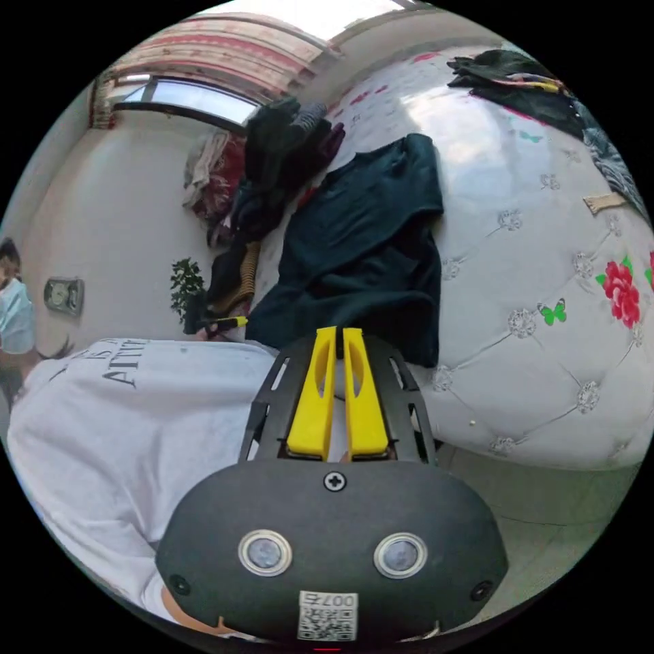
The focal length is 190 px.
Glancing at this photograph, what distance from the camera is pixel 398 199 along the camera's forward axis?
355 mm

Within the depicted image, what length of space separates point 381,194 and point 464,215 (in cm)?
23.0

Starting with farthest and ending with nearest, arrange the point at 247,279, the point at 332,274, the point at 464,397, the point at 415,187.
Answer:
the point at 247,279 > the point at 332,274 > the point at 415,187 > the point at 464,397

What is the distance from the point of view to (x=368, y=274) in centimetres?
40.2

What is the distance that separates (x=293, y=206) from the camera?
847 millimetres

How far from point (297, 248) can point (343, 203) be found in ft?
0.77

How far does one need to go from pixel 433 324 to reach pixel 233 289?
3.510 feet

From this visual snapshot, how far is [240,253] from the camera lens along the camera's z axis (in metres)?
1.04

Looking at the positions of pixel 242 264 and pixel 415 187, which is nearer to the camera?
pixel 415 187

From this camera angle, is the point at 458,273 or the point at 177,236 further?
the point at 177,236

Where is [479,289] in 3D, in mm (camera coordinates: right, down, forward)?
(233, -66, 232)

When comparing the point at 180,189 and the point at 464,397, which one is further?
the point at 180,189

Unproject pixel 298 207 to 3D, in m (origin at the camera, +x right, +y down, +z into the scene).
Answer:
(-0.128, -0.564, 0.747)

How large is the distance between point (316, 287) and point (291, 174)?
0.67 meters

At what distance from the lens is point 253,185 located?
79.0cm

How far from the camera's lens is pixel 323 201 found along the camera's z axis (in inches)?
23.99

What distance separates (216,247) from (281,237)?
1298mm

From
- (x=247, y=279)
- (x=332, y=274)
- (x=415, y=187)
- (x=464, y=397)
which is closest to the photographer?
(x=464, y=397)

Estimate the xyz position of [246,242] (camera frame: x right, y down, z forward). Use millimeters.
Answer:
(-538, -607, 1131)

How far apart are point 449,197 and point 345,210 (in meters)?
0.31

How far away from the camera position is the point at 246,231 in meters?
1.07

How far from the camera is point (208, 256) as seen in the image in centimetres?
166.7
